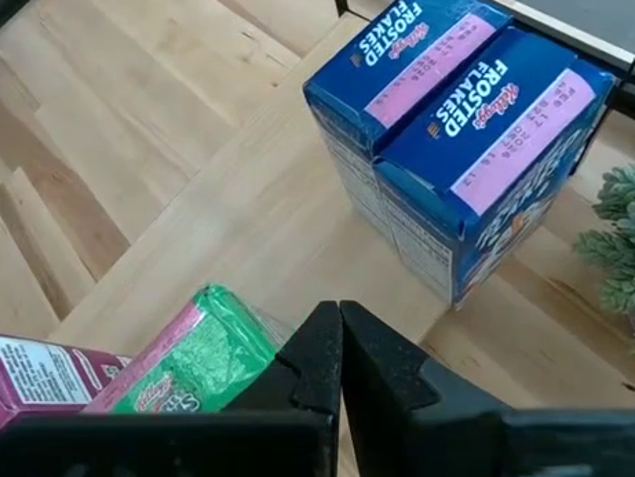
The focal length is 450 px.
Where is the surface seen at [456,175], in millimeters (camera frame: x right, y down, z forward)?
(44, -20, 144)

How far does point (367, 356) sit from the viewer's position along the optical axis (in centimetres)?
7.7

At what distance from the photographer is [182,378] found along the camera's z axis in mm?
144

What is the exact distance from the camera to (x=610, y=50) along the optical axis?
1.045 ft

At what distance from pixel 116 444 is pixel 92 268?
39.5 cm

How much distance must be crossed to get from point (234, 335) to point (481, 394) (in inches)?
3.88

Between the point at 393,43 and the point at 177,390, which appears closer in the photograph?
the point at 177,390

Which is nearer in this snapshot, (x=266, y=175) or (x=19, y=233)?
(x=266, y=175)

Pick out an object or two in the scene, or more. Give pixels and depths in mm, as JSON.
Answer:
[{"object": "standing green box", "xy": [201, 353], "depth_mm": 146}]

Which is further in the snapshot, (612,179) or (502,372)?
(502,372)

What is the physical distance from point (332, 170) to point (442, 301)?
11.2cm

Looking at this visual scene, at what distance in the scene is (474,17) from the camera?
0.543 feet

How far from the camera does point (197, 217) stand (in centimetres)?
32.0

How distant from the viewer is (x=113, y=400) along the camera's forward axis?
0.480 feet

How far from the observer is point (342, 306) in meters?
0.102

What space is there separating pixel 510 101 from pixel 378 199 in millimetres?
78

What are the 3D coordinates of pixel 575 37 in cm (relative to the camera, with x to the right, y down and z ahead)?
(18.9, -14.7, 33.4)

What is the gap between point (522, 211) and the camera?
186mm
